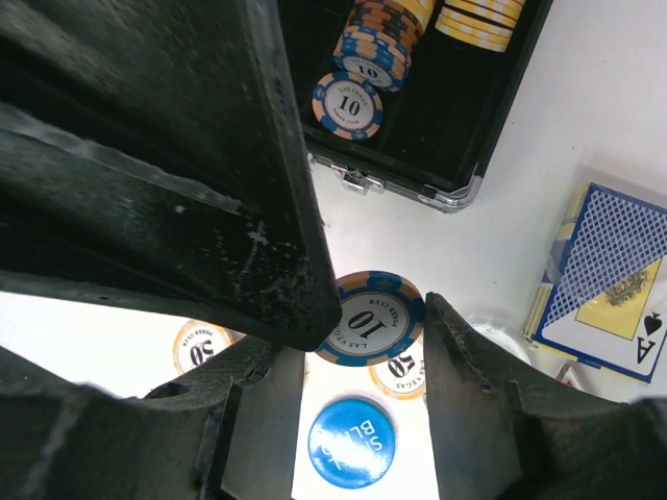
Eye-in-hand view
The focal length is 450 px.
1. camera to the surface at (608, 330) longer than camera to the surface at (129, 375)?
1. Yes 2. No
2
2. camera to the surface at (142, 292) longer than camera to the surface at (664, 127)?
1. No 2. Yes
1
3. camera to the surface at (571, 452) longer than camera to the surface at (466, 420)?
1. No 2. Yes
1
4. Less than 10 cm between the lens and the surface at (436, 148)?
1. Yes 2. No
2
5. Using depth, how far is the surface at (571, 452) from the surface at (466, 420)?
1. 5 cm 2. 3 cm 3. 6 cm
2
